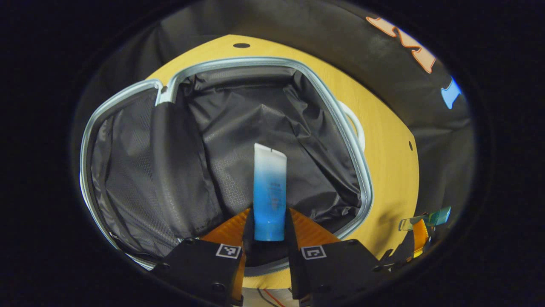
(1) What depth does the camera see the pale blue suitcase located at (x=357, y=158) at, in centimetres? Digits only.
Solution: 16.3
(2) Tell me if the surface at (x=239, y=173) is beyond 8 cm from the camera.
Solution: Yes.
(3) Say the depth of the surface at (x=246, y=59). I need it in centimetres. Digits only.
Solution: 15.2
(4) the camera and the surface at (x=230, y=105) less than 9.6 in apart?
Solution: Yes.
